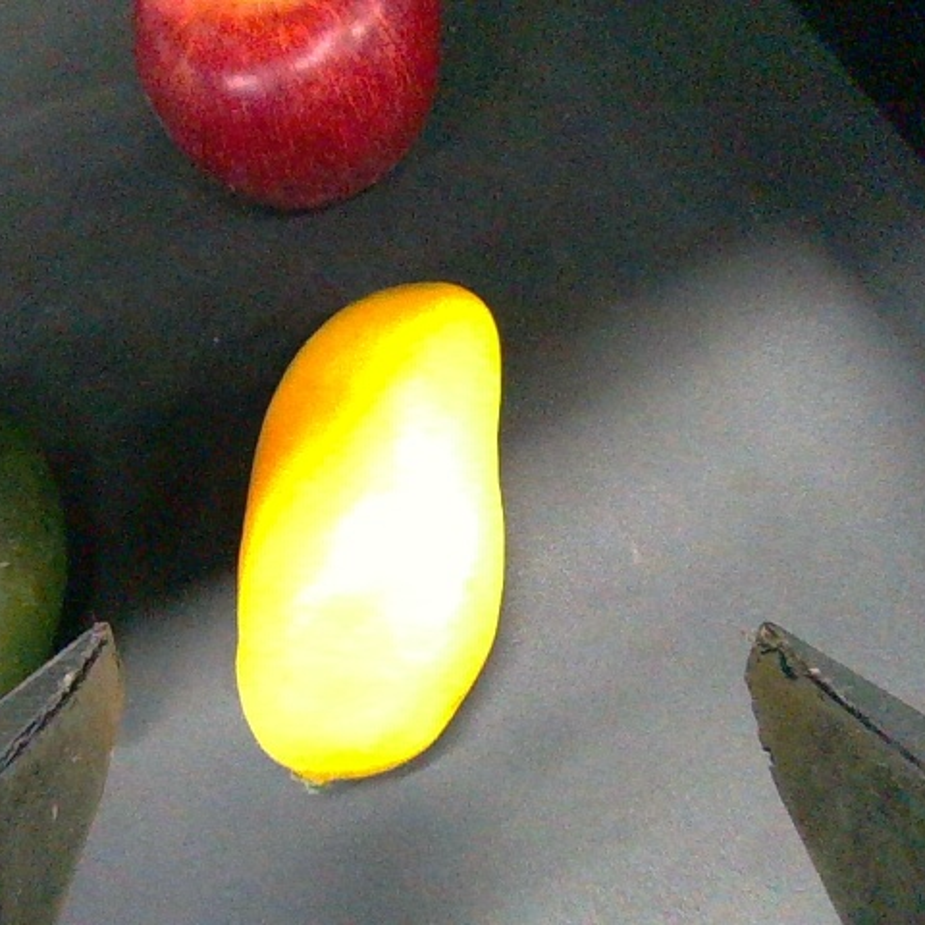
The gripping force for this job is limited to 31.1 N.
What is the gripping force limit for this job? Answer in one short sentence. The gripping force limit is 31.1 N.
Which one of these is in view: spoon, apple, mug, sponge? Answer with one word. Apple
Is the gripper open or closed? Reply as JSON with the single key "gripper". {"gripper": "open"}
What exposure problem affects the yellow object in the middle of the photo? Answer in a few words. Overexposed, washed-out to white
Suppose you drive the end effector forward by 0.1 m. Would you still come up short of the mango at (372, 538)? no
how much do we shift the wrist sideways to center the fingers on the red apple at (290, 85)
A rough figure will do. left: 0.02 m
